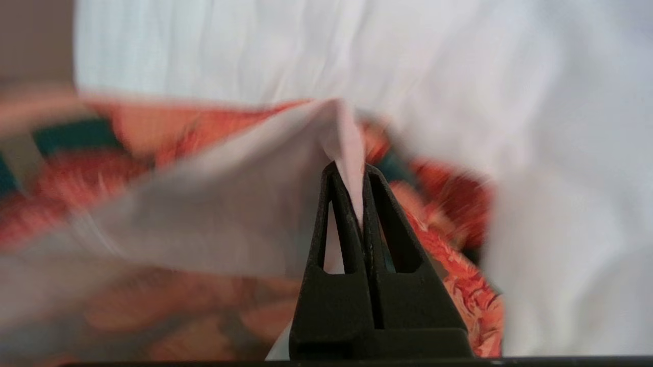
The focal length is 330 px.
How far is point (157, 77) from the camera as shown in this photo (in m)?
0.368

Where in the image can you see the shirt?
[230,218]
